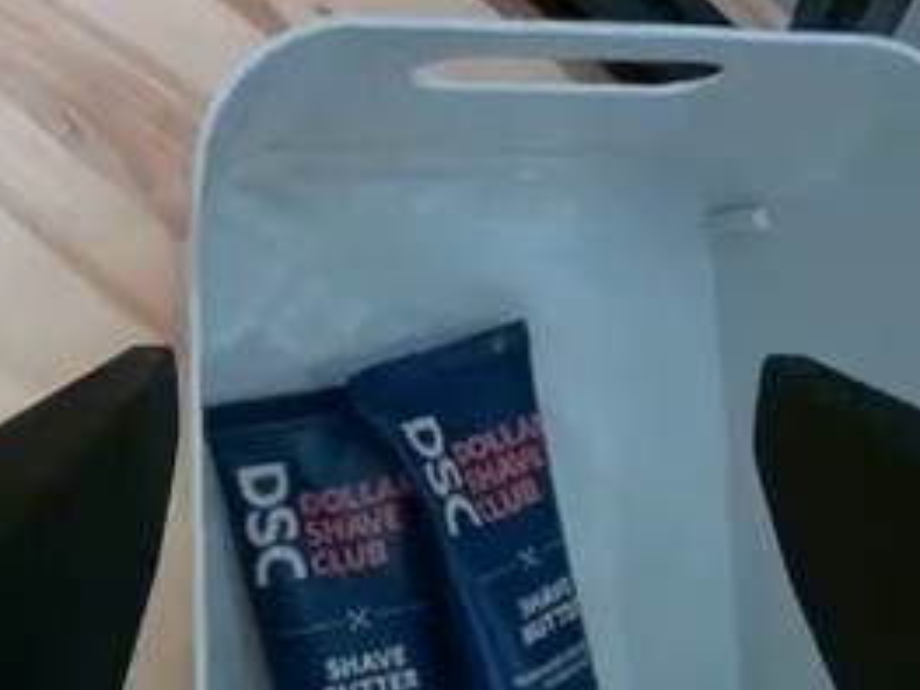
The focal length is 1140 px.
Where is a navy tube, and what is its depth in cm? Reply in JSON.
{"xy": [316, 495], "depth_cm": 23.2}
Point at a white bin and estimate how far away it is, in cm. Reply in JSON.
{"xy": [722, 218], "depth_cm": 26.2}
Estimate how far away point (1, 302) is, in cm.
23.0
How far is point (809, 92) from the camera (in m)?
0.206
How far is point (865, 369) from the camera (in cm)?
22.1
